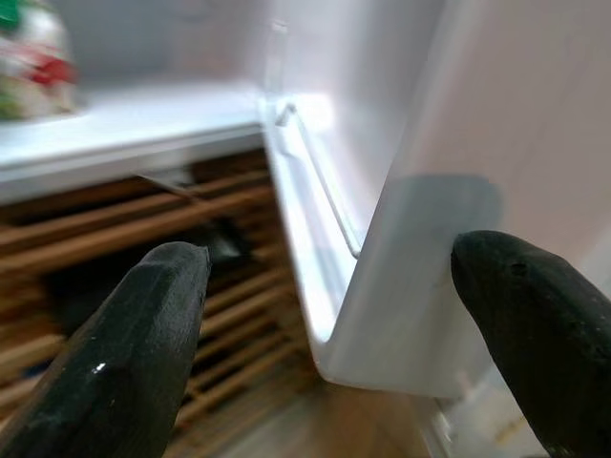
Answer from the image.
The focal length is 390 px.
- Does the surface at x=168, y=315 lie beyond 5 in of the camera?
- Nope
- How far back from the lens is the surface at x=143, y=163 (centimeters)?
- 36.1 cm
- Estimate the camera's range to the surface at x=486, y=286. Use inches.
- 3.3 in
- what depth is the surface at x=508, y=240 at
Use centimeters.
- 8.4 cm
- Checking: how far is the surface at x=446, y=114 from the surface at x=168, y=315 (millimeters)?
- 73 mm
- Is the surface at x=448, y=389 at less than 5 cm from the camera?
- Nope
